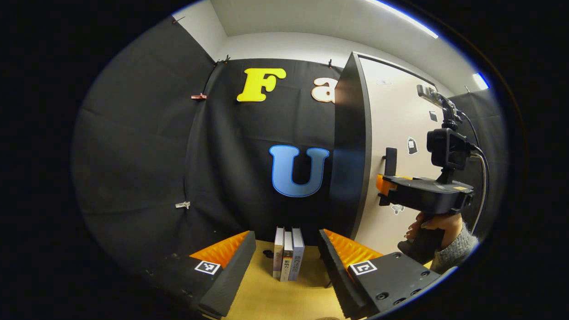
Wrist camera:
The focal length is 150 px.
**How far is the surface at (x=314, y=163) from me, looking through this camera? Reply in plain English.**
Seen from the camera, the surface at (x=314, y=163) lies at a depth of 767 mm.

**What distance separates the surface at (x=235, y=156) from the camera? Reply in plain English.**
The camera is separated from the surface at (x=235, y=156) by 759 mm.

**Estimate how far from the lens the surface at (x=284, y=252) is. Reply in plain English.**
The depth of the surface at (x=284, y=252) is 380 mm.

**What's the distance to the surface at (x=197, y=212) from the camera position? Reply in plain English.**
The z-distance from the camera to the surface at (x=197, y=212) is 715 mm.

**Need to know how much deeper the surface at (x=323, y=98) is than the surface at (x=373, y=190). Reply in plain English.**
The depth of the surface at (x=323, y=98) minus the depth of the surface at (x=373, y=190) comes out to 519 mm.

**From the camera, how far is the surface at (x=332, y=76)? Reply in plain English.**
The range from the camera to the surface at (x=332, y=76) is 841 mm.

